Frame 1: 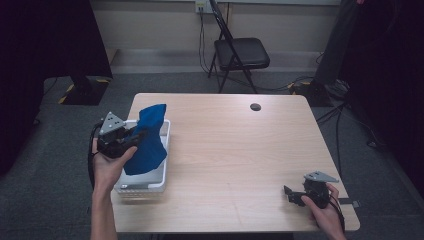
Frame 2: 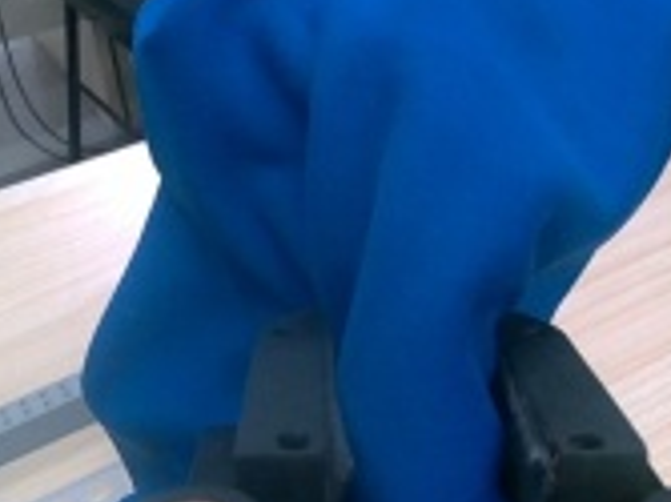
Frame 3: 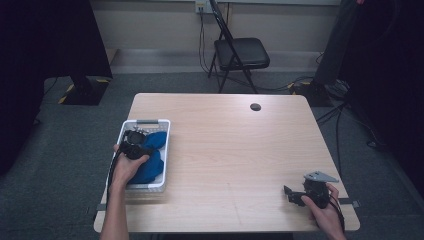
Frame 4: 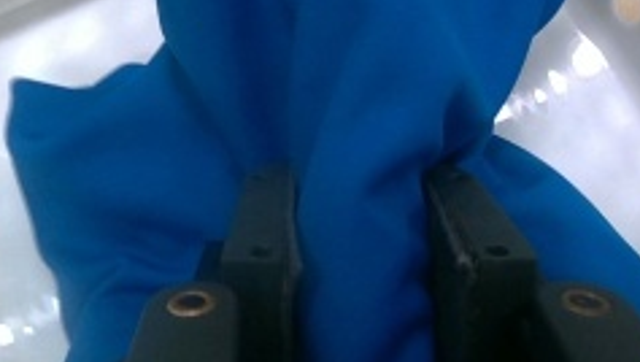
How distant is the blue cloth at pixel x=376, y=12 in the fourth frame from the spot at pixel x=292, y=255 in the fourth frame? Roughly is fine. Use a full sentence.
Taking depth into account, the spot at pixel x=292, y=255 in the fourth frame and the blue cloth at pixel x=376, y=12 in the fourth frame are 4 cm apart.
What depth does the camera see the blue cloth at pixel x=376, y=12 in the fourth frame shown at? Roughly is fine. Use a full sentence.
The blue cloth at pixel x=376, y=12 in the fourth frame shown lies at roughly 9 cm from the camera.
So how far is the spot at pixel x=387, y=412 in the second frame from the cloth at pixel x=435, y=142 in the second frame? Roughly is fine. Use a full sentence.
The distance separating the spot at pixel x=387, y=412 in the second frame and the cloth at pixel x=435, y=142 in the second frame is roughly 3 cm.
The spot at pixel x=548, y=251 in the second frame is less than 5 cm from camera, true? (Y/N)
N.
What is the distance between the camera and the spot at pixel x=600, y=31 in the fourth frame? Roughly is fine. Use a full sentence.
The z-distance from the camera to the spot at pixel x=600, y=31 in the fourth frame is 13 cm.
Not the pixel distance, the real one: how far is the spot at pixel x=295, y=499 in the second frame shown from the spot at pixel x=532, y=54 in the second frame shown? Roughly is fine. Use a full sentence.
Taking depth into account, the spot at pixel x=295, y=499 in the second frame shown and the spot at pixel x=532, y=54 in the second frame shown are 5 cm apart.
